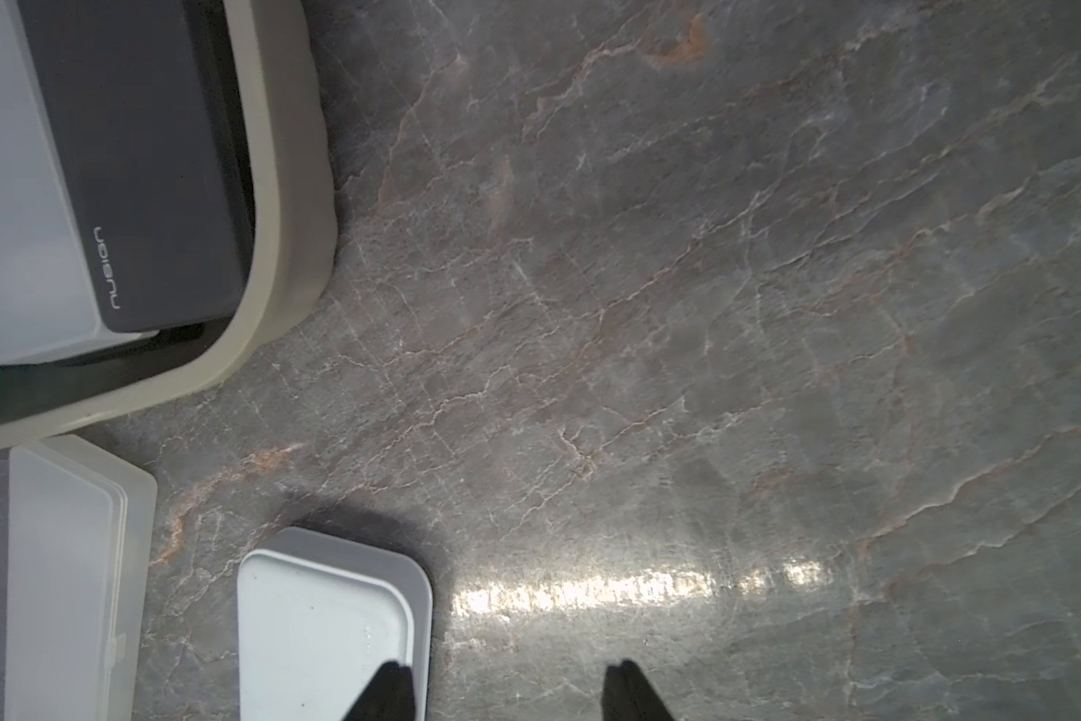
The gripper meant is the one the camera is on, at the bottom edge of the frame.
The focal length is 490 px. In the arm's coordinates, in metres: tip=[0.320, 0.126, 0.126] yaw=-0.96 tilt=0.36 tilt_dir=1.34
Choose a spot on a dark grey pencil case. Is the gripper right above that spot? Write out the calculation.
Dark grey pencil case: pixel (142, 167)
Spot straight below the gripper: (573, 491)
Offset right in the image: about -0.140 m
Offset up in the image: about 0.112 m
Image right, in the arm's axes = (cos(yaw), sin(yaw)) = (cos(-0.96), sin(-0.96)) = (0.574, -0.819)
Image up, in the arm's axes = (-sin(yaw), cos(yaw)) = (0.819, 0.574)
Move = offset right * image right + offset up * image up = -0.140 * (0.574, -0.819) + 0.112 * (0.819, 0.574) = (0.011, 0.179) m
Target = tip + move = (0.320, 0.126) + (0.011, 0.179) = (0.331, 0.305) m
Length of the move = sqrt(0.011^2 + 0.179^2) = 0.179 m
Lined up (within 0.02 m)? 0.179 >= 0.02, so no
